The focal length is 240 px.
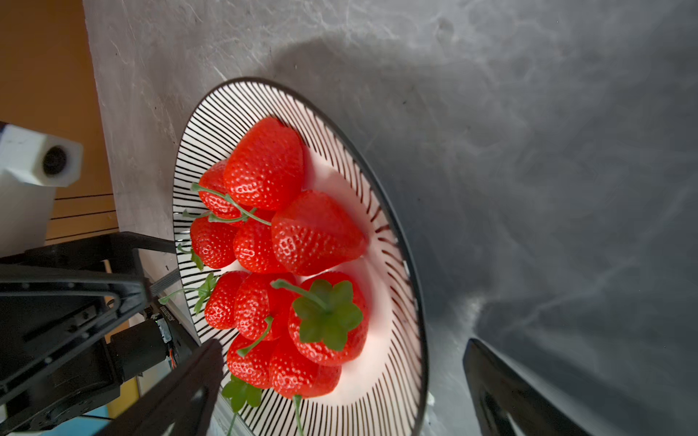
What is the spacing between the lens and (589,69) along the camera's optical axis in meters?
0.073

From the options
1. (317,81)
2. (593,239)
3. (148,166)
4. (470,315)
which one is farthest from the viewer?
(148,166)

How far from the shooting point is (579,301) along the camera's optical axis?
0.272ft

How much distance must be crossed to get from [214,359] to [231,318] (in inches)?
3.12

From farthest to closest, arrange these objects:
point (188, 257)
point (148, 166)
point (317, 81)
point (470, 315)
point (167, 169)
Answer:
point (148, 166) → point (167, 169) → point (188, 257) → point (317, 81) → point (470, 315)

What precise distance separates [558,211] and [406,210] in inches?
2.11

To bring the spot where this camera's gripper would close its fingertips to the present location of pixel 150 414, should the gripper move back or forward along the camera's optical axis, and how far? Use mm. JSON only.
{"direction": "back", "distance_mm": 33}

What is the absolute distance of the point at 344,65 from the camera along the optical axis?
120 mm

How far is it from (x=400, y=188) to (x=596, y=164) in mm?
65

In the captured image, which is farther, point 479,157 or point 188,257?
point 188,257

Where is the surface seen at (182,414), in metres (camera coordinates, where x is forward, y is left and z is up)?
(0.077, 0.050, -0.059)

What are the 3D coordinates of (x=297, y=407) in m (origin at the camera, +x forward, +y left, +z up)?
(0.138, 0.025, -0.103)

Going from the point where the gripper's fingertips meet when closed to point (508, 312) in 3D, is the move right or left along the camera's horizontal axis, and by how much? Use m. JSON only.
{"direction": "right", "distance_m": 0.065}

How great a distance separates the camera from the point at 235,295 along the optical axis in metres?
0.162

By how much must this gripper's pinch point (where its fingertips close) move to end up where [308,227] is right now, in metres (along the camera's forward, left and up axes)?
(0.008, 0.014, 0.045)

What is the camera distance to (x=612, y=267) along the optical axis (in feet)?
0.252

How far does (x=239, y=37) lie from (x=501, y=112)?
0.566ft

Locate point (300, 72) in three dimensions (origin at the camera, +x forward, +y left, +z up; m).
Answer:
(0.139, 0.023, 0.074)

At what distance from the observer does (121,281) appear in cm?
13.2

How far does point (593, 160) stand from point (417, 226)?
6.0 cm

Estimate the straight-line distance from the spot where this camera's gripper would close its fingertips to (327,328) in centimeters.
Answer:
1.4

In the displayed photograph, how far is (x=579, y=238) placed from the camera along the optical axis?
0.080m

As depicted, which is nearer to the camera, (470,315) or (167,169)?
(470,315)

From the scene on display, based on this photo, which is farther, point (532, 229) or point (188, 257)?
point (188, 257)

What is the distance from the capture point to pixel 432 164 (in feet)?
0.340

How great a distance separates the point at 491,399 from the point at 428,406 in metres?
0.057

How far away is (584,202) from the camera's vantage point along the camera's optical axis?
0.079 m
